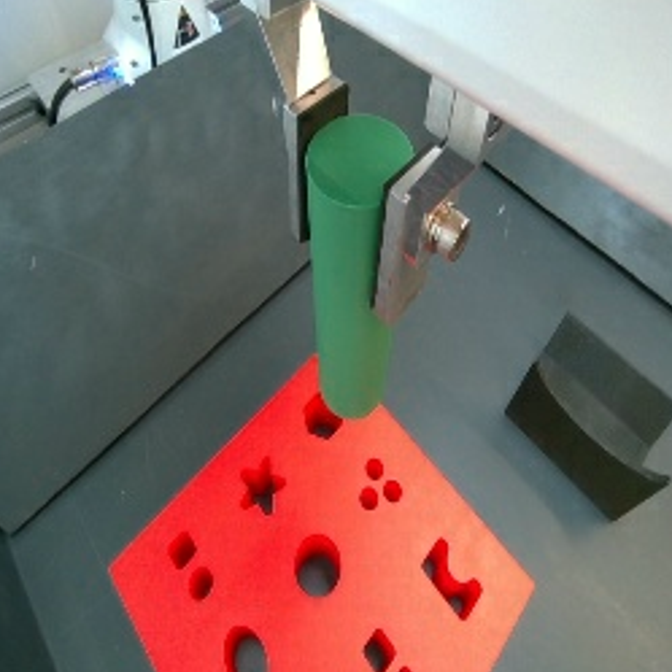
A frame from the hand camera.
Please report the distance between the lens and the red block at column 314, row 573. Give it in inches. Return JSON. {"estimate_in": 13.8}
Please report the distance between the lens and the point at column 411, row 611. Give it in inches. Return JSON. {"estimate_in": 12.1}
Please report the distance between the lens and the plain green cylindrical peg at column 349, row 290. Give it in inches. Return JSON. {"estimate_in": 5.5}
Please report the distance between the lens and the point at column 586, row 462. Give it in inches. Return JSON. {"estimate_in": 15.0}
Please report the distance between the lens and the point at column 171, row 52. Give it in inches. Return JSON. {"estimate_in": 24.6}
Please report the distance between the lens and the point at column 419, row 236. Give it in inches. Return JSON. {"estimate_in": 4.4}
